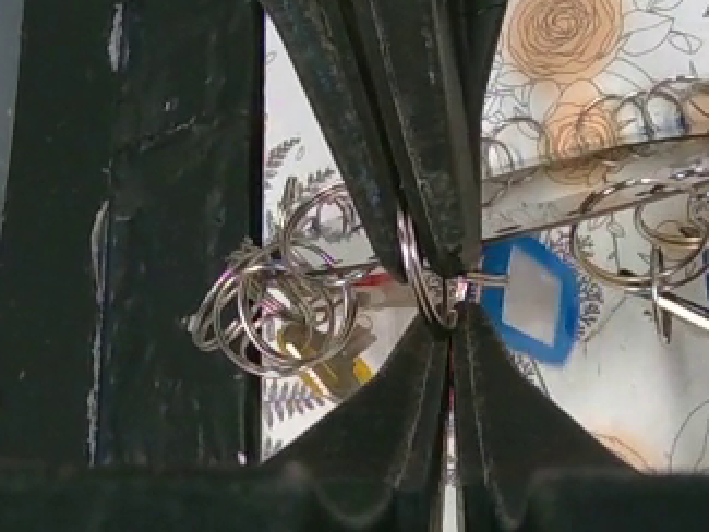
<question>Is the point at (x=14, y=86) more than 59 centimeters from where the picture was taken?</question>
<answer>no</answer>
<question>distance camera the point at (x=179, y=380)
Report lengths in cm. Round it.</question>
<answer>roughly 31 centimeters</answer>
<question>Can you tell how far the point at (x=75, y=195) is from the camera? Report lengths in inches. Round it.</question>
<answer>roughly 14 inches</answer>
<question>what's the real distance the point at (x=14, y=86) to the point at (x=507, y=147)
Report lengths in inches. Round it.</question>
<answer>roughly 9 inches</answer>
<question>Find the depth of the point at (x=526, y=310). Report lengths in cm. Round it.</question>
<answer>roughly 25 centimeters</answer>
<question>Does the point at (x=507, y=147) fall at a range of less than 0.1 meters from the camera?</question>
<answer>no</answer>
